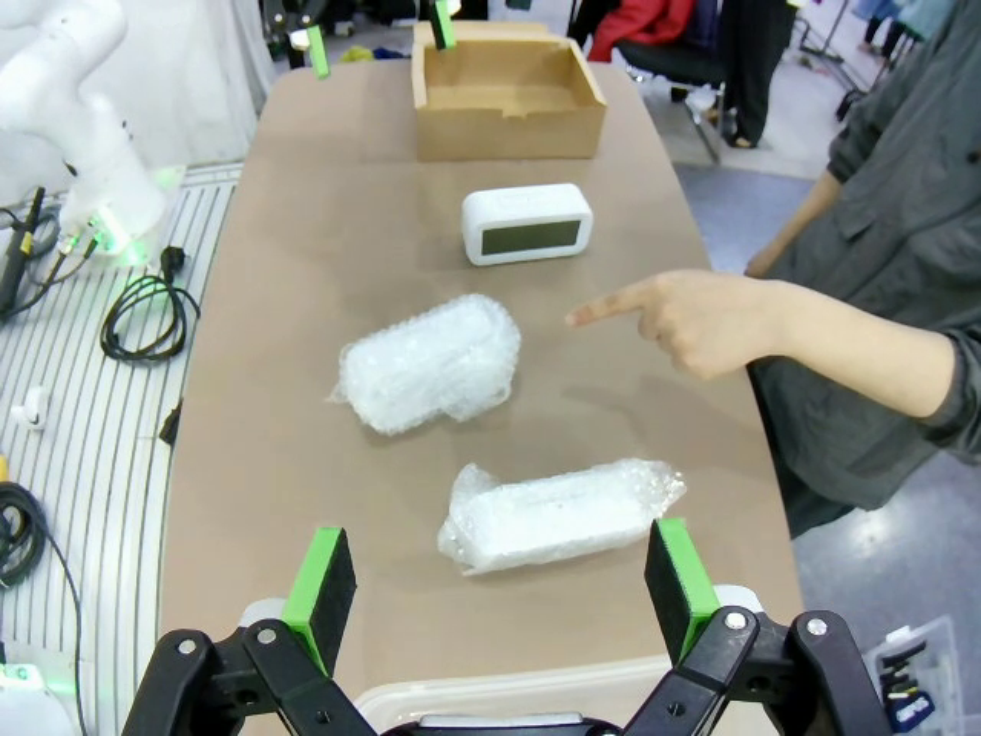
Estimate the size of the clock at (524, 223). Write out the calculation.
Actual span ≈ 13.8 cm
Opposite edges: (463, 230), (591, 217)
Span in the image = √((591 − 463)² + (230 − 217)²) = 129 px
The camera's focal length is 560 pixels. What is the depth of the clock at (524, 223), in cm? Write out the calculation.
Depth = focal length × actual span / span in the image = 560 × 13.8 / 129 = 59.9 cm
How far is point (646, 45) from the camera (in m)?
1.82
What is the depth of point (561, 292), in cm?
60.4
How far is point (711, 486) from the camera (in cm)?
50.4
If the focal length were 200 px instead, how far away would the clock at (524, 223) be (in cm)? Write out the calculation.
Depth = focal length × actual span / span in the image = 200 × 13.8 / 129 = 21.4 cm
